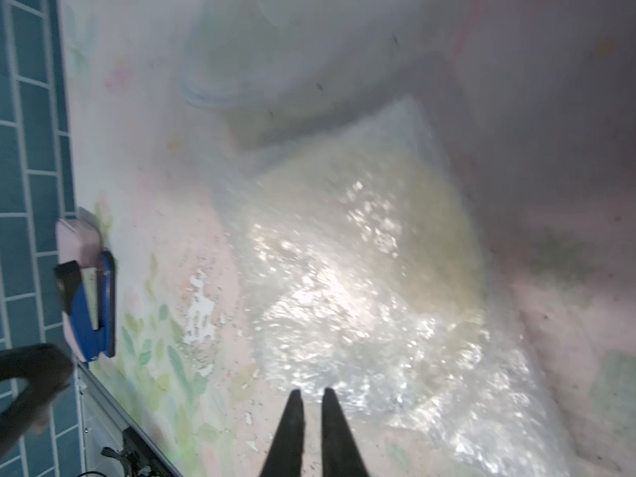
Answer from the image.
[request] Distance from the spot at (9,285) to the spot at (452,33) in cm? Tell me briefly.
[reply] Approximately 64 centimetres.
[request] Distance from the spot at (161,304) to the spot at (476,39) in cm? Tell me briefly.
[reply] Approximately 35 centimetres.
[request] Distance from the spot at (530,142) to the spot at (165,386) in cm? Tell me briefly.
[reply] Approximately 40 centimetres.
